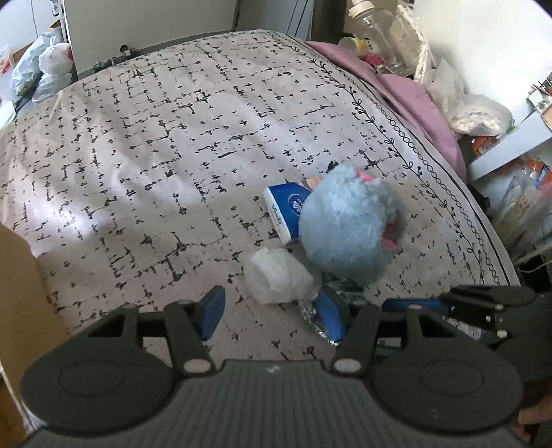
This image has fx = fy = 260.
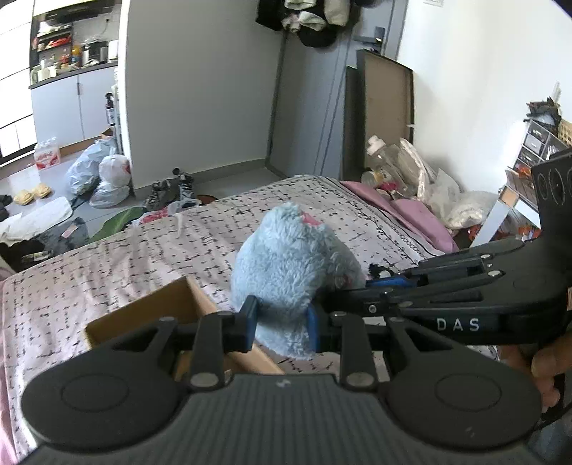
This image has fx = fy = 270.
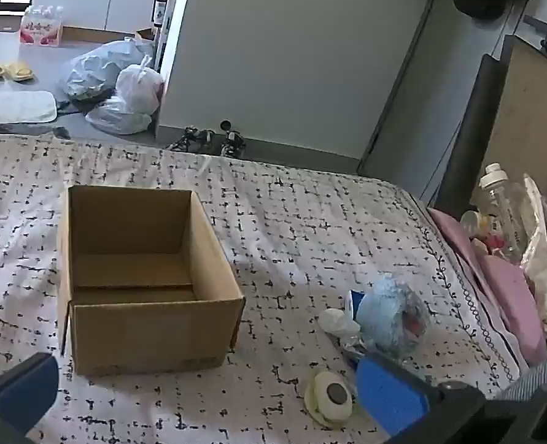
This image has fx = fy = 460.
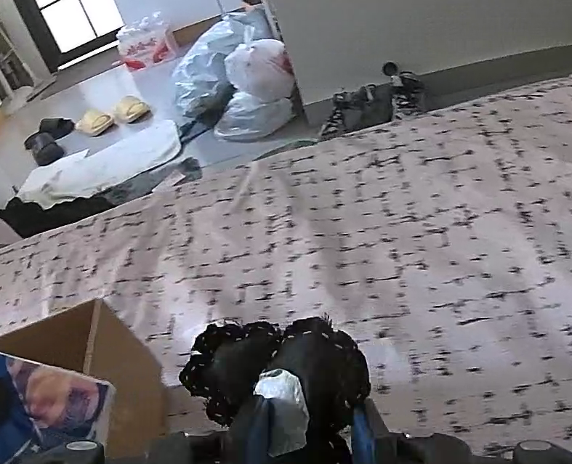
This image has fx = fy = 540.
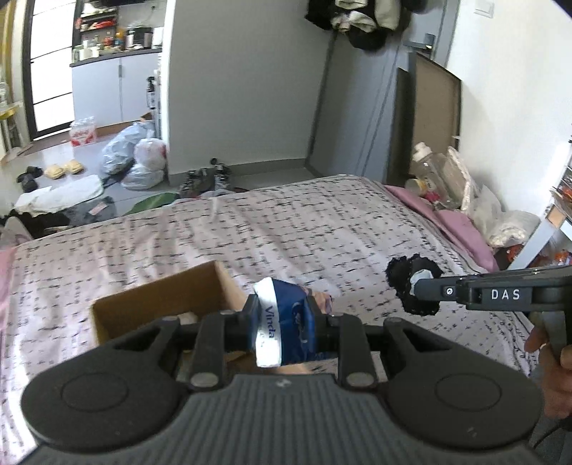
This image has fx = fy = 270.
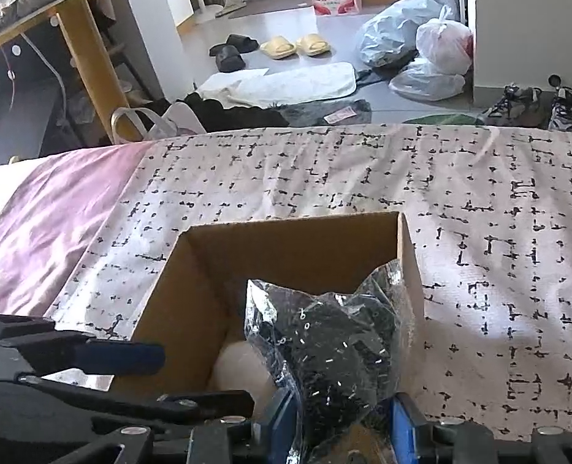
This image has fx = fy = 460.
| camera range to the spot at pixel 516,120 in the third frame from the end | 19.3 inches |
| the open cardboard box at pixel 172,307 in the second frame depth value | 12.6 inches |
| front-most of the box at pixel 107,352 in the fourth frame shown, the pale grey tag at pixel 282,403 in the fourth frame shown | The pale grey tag |
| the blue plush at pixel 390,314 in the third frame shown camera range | 21.0 inches |
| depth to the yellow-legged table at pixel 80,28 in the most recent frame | 33.7 inches |
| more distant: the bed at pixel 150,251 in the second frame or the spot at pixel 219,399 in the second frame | The bed at pixel 150,251 in the second frame |
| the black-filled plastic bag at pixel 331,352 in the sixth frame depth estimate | 5.4 inches |
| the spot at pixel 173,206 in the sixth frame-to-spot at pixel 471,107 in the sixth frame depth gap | 32.7 inches |
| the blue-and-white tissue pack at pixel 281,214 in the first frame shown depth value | 8.5 inches |
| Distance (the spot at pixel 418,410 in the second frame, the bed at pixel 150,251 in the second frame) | 20.4 inches |
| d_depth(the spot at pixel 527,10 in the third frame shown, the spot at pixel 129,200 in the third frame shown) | 26.4 inches |
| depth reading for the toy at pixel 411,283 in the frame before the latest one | 8.3 inches |
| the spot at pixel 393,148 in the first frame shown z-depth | 12.2 inches |
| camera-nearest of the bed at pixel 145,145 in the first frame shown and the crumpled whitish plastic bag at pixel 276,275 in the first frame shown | The crumpled whitish plastic bag |
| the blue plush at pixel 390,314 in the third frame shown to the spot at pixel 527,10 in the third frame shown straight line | 49.1 inches |
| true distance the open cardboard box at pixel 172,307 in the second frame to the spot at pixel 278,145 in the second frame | 61.5 inches |
